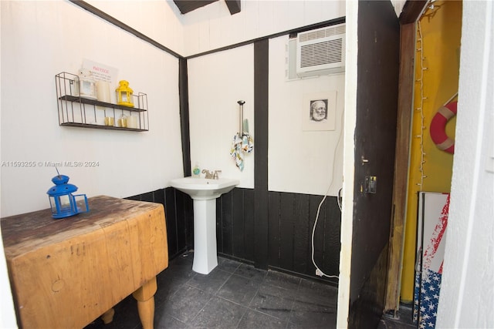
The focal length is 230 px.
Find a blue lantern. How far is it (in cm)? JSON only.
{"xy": [65, 199], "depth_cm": 114.4}
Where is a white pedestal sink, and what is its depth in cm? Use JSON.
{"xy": [204, 216], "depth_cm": 186.8}
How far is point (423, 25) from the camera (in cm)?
138.8
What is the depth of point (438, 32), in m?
1.359
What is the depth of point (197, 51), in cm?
203.8
